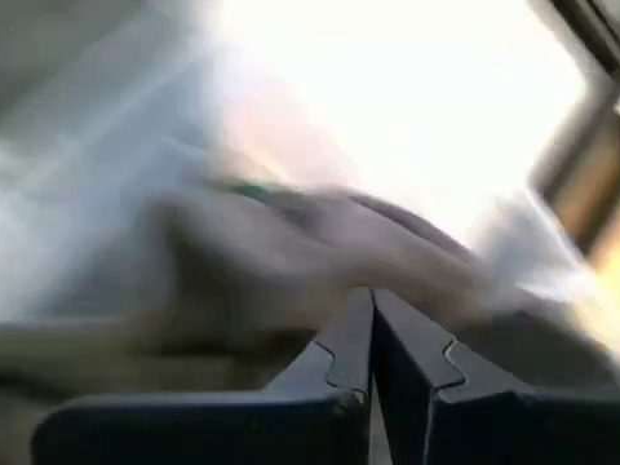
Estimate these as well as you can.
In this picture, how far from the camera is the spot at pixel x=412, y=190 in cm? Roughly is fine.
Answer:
28 centimetres
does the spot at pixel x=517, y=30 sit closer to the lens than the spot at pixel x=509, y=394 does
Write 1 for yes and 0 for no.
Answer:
0
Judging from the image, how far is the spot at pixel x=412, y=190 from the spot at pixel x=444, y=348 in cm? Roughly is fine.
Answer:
22 centimetres
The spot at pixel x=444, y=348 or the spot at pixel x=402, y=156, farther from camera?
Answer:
The spot at pixel x=402, y=156
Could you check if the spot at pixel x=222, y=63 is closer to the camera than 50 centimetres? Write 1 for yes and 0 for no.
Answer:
1
